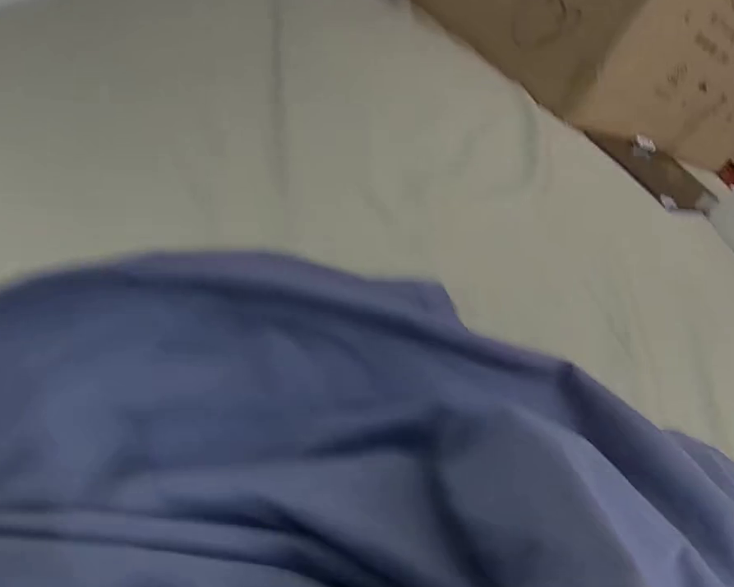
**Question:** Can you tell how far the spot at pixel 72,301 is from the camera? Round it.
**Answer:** ~21 centimeters

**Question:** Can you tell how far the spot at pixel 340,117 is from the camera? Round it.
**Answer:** ~39 centimeters

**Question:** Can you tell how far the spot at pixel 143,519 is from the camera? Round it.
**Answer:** ~15 centimeters

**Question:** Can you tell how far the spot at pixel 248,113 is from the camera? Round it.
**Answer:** ~36 centimeters

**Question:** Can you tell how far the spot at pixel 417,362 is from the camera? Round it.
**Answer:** ~23 centimeters

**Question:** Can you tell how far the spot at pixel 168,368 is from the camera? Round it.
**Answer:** ~20 centimeters

